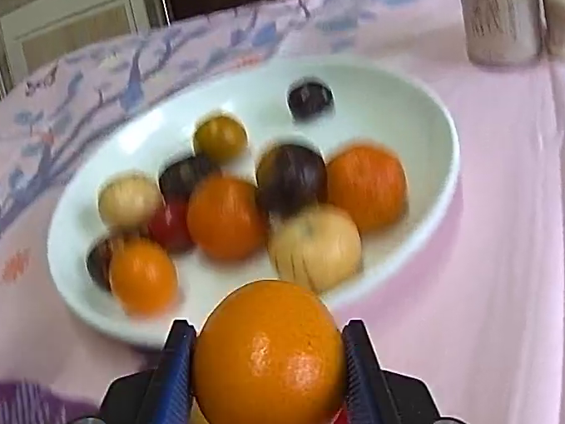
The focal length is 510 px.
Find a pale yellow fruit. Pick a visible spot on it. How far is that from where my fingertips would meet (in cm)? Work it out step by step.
Where the fingertips would meet: pixel (274, 347), depth ~ 12.9 cm
Pale yellow fruit: pixel (315, 252), depth ~ 22.9 cm
Ahead = object depth - fingertip depth = 22.9 - 12.9 = 10.0 cm
Right of the fingertips ~ 1.9 cm
Down from the fingertips ~ -1.6 cm
Straight-line distance = sqrt(ahead**2 + right**2 + down**2) = sqrt(10.0**2 + 1.9**2 + (-1.6)**2) = 10.3 cm
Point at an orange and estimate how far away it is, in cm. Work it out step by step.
Position in the image: (269, 361)
Edges: (193, 364), (344, 364)
Span in pixels = 344 - 193 = 151 px
Physical span ~ 3.3 cm
Distance from the camera = focal length * physical span / span in pixels = 510 * 3.3 / 151 = 11.1 cm
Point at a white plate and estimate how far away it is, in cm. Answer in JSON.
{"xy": [389, 109], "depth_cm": 33.4}
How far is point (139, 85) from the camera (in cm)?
53.1
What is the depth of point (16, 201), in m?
0.432
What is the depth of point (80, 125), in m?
0.498
